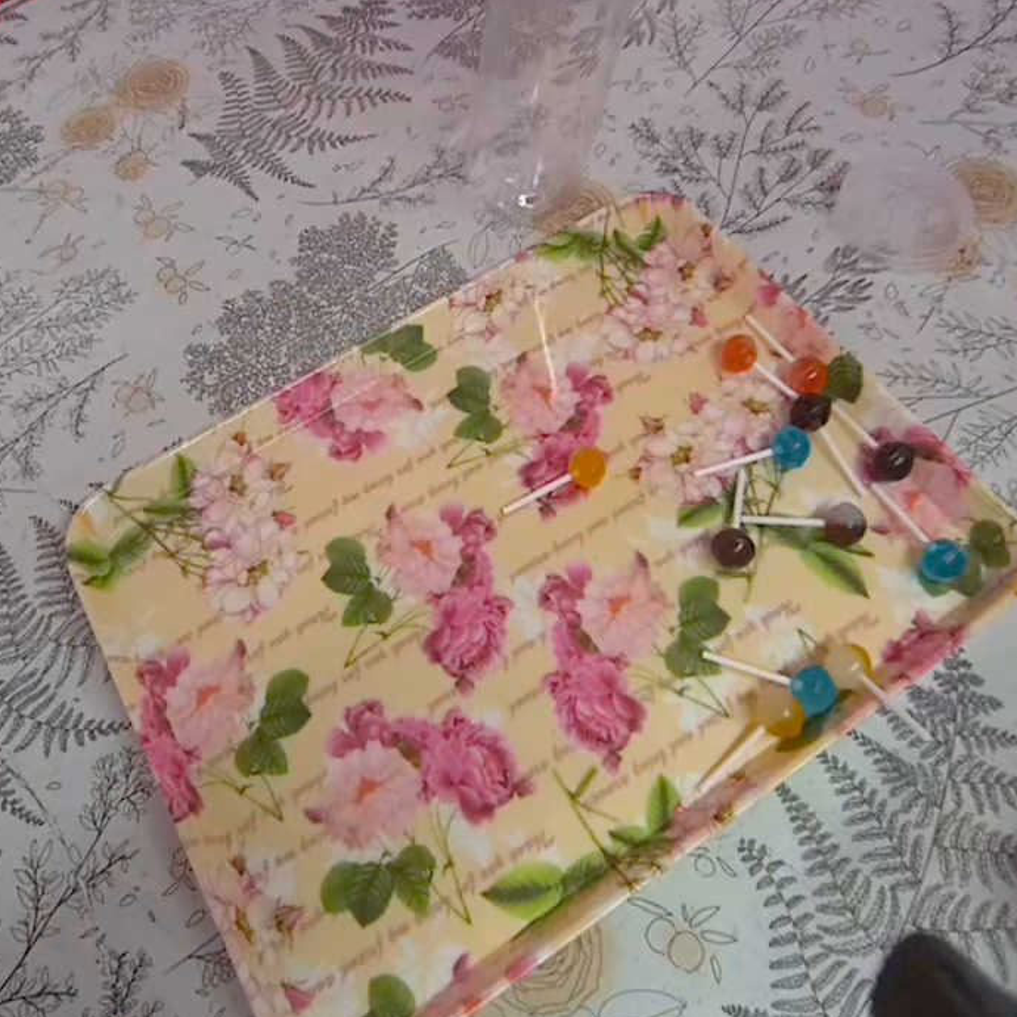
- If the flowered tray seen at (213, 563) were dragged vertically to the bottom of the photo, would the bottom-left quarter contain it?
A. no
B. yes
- B
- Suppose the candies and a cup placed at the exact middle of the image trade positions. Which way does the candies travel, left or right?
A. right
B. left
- B
